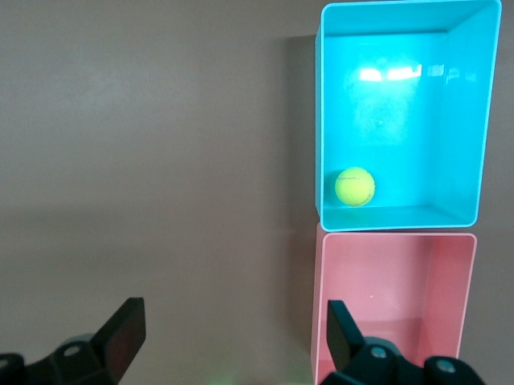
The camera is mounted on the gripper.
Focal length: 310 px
(1) Does a 10 cm opening suffice to grasp the ball across its width? (yes/no)
Solution: yes
(2) closer one? the pink bin near <450, 241> / the blue bin near <482, 119>
Solution: blue bin
